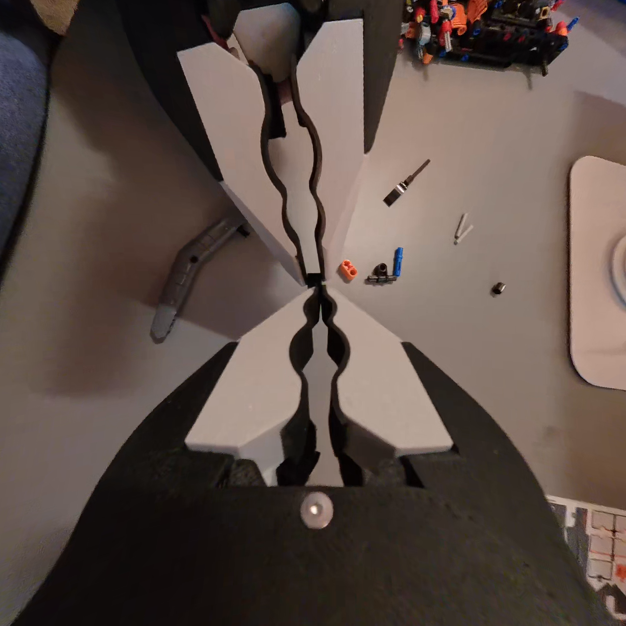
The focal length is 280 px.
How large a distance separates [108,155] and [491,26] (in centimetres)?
33.8

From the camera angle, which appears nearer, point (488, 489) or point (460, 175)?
point (488, 489)

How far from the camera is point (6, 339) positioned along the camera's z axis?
0.181 m

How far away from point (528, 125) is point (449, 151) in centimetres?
9.8

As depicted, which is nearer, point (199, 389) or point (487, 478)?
point (487, 478)

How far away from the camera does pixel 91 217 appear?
0.198 metres

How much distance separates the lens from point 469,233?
0.247 meters

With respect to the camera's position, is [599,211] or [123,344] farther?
[599,211]

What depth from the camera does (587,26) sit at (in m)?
0.305

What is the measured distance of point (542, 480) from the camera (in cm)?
22.6

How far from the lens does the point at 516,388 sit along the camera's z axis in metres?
0.234

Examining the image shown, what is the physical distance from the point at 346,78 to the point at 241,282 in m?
0.139

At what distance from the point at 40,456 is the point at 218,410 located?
0.186m

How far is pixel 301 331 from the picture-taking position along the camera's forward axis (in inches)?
3.94

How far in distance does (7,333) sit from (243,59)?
0.709 ft

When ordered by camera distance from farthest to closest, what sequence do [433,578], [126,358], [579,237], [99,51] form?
[579,237] → [99,51] → [126,358] → [433,578]

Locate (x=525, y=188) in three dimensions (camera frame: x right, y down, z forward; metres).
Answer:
(0.203, -0.118, 0.263)

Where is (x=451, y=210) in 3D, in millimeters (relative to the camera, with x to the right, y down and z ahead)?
(123, -91, 247)

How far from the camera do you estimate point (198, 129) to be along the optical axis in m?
0.109

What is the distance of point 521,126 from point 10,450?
479 mm

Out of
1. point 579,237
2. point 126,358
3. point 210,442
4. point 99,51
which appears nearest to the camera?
point 210,442

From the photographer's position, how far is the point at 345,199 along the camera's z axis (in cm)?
12.7

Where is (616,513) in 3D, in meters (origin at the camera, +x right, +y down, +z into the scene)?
(0.260, 0.171, 0.232)
